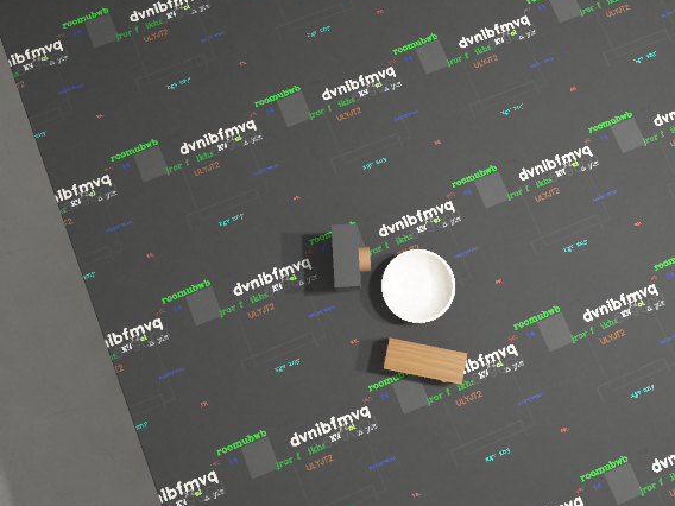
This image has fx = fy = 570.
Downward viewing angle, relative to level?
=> 81 deg.
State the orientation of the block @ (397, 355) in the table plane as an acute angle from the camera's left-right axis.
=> 12 deg.
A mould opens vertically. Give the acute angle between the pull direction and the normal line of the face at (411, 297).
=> 1 deg.
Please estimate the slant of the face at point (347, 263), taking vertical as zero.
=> 90 deg.
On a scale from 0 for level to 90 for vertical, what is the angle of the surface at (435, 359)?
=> 0 deg.
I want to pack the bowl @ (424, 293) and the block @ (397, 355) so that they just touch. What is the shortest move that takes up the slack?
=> 0.9 inches.
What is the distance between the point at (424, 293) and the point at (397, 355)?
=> 3.3 inches.
